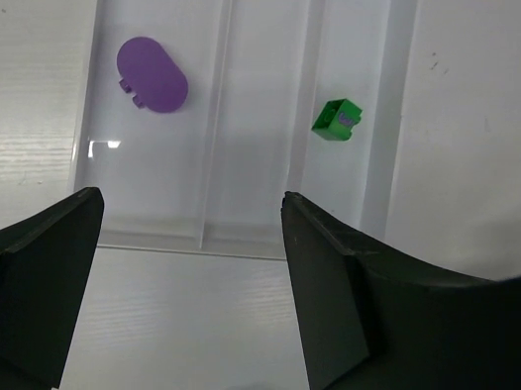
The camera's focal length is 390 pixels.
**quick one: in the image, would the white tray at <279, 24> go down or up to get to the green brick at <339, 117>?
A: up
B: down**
B: down

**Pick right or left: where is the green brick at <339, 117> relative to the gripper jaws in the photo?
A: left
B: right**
B: right

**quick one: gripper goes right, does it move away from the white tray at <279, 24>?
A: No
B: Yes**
A: No

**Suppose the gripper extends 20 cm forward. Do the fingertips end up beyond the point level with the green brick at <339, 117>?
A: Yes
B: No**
A: Yes

